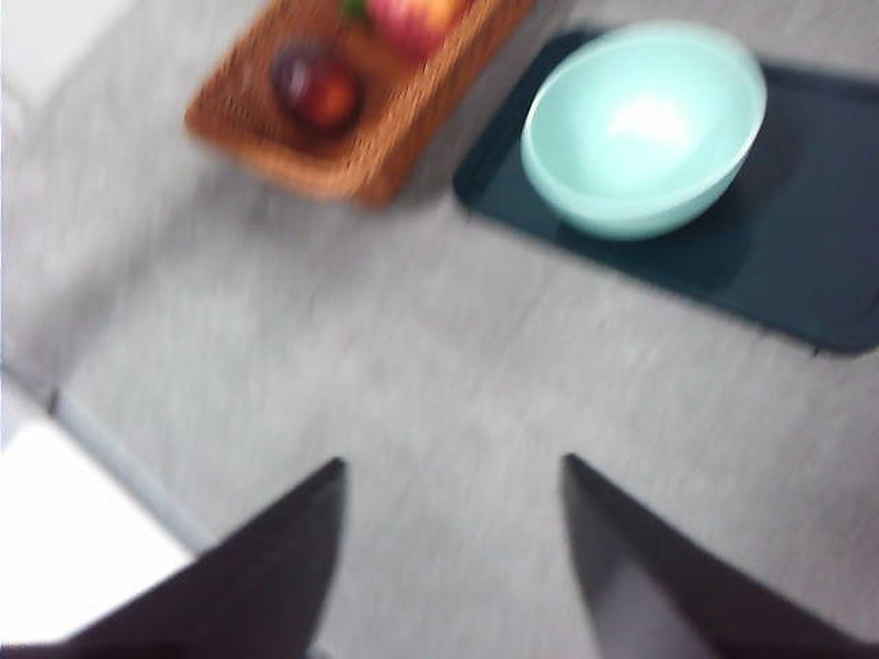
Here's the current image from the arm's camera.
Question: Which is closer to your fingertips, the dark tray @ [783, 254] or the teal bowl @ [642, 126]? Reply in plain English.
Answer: Of the dark tray @ [783, 254] and the teal bowl @ [642, 126], the one closer to the gripper's fingertips is the dark tray.

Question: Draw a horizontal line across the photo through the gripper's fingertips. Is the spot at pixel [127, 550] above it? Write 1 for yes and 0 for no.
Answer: 0.

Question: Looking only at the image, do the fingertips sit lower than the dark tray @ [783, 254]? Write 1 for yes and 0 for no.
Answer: 1.

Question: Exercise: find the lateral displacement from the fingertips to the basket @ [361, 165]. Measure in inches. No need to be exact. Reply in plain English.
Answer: The left/right displacement of the basket @ [361, 165] relative to the tool tip is 2 in left.

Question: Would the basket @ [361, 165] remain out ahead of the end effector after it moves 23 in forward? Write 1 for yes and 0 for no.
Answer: 0

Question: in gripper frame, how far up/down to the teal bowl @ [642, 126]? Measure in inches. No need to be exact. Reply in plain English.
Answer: The up/down move of the end effector in its own frame that lines it up with the teal bowl @ [642, 126] is 2 in up.

